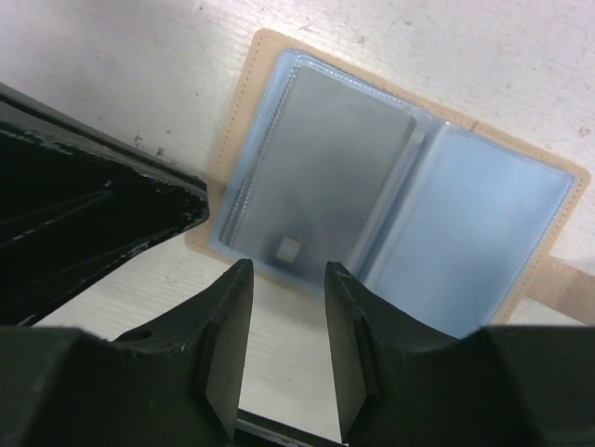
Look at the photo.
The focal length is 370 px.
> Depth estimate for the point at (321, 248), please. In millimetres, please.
173 millimetres.
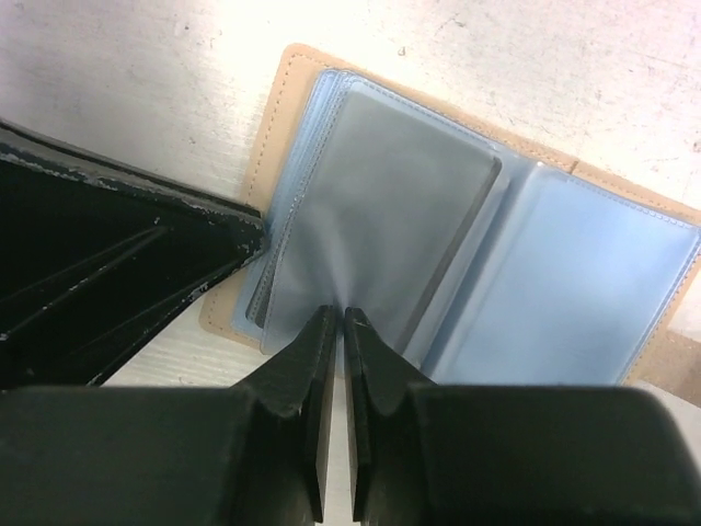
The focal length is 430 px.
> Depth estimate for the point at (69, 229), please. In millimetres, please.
98 millimetres.
